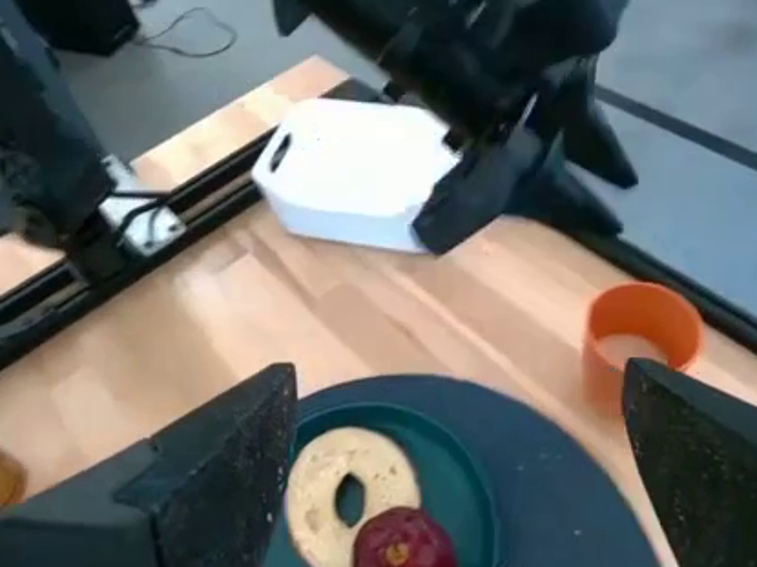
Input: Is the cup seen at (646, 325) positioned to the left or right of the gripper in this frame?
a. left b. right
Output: b
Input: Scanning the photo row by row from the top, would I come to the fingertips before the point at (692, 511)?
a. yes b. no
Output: a
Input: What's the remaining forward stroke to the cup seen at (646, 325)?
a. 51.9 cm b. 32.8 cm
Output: b
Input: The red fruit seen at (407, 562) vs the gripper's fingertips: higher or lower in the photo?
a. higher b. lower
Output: b
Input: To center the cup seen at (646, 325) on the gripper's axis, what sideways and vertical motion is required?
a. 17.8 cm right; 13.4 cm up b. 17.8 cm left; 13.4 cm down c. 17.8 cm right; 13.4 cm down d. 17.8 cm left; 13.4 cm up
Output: c
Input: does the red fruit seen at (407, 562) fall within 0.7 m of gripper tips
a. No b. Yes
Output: b
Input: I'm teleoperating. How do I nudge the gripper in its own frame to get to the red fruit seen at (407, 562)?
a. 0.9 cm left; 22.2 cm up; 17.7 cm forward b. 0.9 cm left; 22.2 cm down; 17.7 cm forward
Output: b
